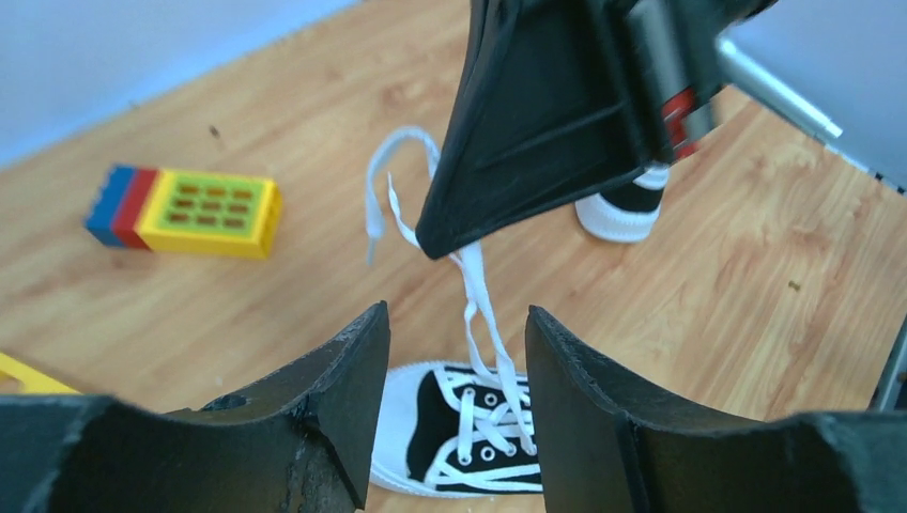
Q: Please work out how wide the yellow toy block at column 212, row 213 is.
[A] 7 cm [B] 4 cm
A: A
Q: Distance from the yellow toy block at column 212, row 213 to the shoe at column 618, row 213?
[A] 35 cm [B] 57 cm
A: A
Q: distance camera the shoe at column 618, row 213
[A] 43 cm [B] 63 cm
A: A
